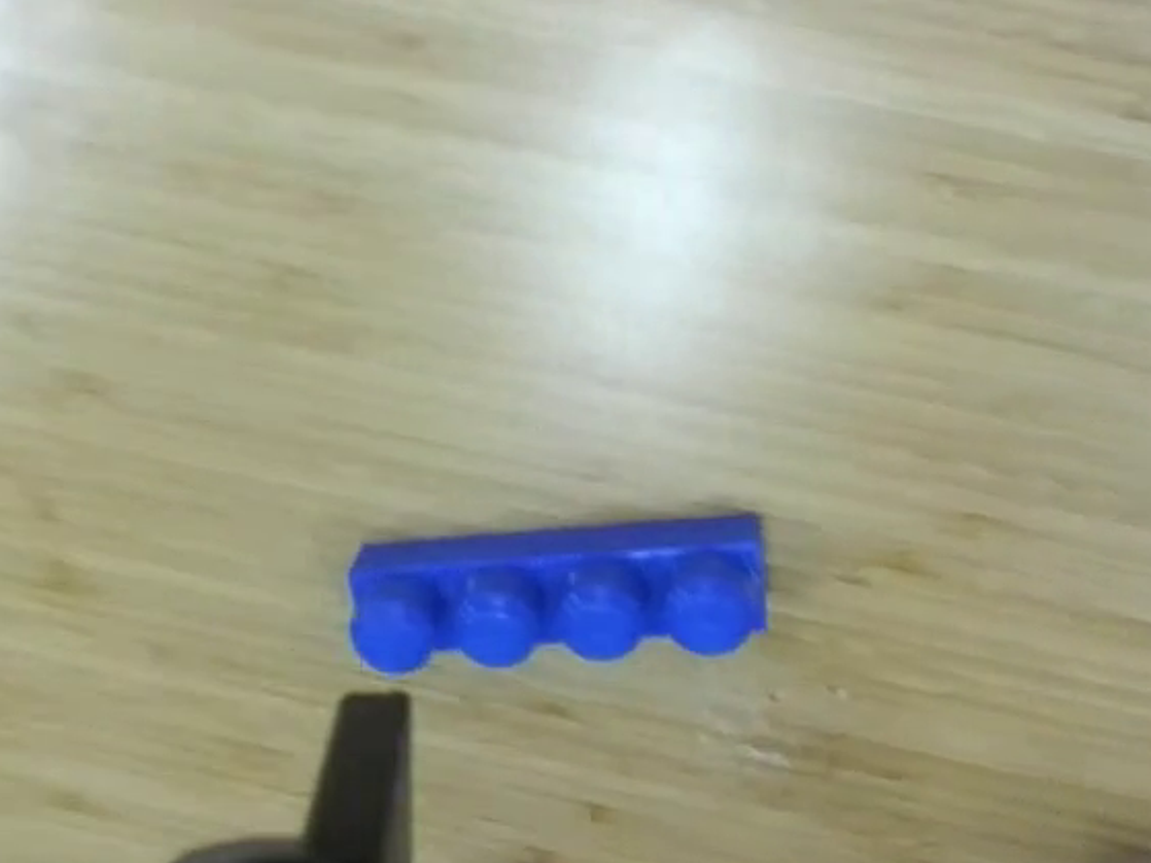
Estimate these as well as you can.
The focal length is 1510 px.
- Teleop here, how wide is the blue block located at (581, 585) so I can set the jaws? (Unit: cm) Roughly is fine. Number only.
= 3
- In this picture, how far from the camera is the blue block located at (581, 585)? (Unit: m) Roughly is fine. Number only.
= 0.44
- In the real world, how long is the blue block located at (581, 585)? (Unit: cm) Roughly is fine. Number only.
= 12
